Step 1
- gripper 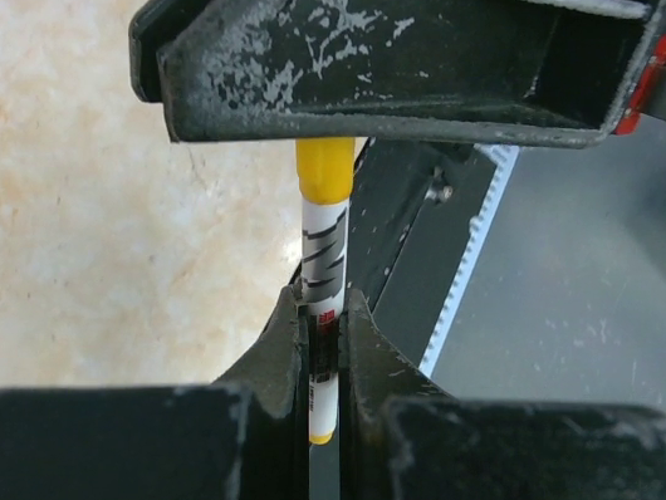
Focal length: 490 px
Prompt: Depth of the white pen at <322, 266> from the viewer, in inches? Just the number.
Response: 4.4

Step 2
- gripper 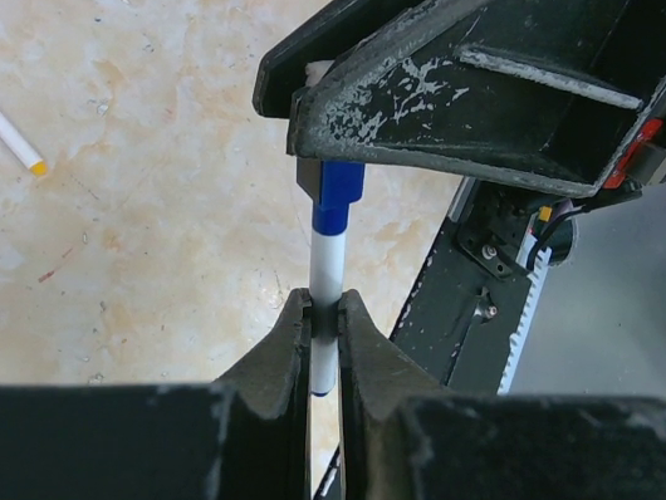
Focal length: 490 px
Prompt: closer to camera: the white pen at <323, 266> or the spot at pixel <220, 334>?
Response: white pen at <323, 266>

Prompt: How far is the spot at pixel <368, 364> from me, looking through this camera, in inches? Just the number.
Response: 3.5

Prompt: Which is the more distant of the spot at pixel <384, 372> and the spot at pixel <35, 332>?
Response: spot at pixel <35, 332>

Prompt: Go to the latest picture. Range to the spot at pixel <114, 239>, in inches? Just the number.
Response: 11.9

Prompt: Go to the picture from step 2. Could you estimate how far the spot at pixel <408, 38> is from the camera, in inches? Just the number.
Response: 3.4

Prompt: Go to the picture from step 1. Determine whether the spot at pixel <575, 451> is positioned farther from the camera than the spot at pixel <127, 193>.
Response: no

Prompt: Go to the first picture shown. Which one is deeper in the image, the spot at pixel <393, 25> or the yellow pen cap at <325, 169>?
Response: yellow pen cap at <325, 169>

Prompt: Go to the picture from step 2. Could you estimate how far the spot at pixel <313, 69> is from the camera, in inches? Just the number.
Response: 3.9

